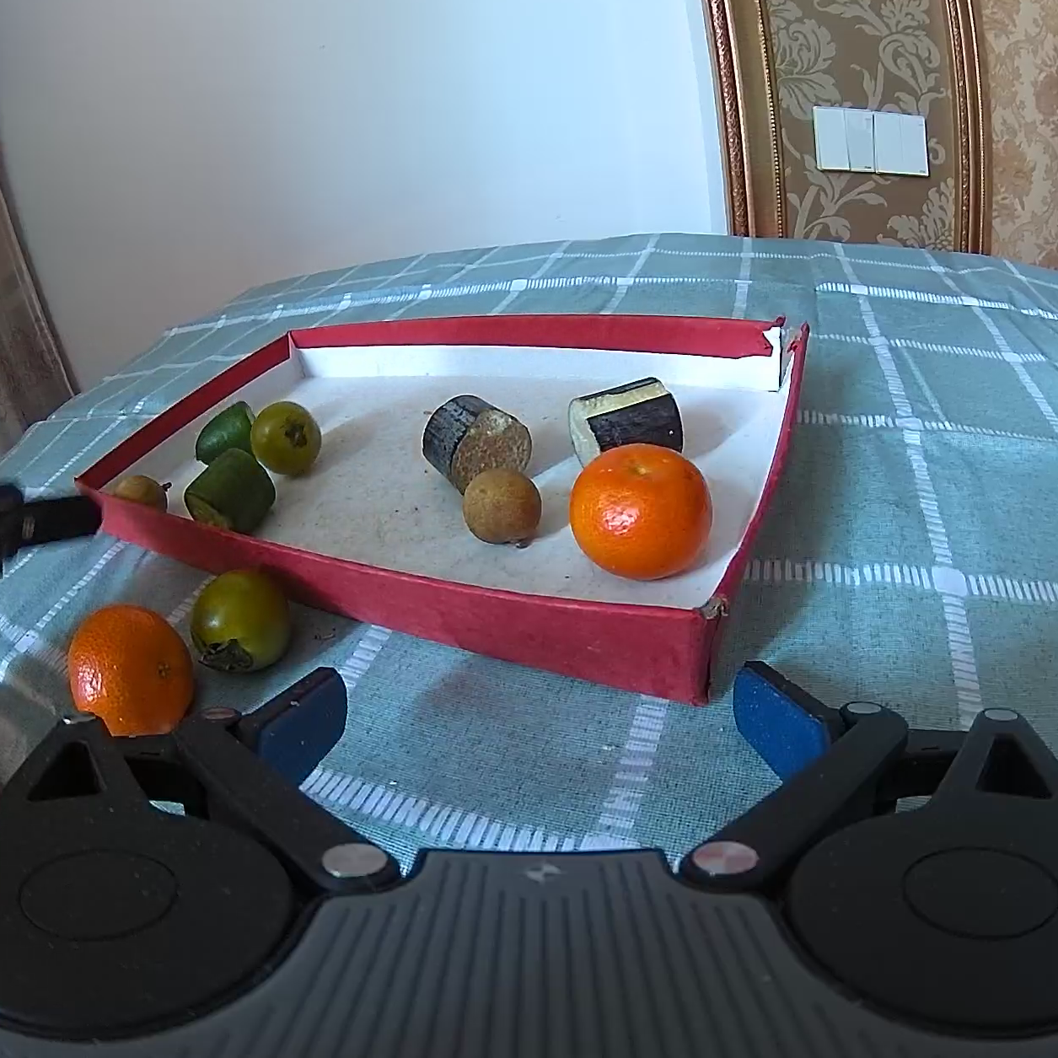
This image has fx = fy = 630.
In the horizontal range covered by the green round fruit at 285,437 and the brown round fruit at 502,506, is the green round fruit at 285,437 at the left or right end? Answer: Left
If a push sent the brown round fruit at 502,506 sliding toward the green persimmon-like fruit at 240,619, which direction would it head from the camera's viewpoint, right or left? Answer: Left
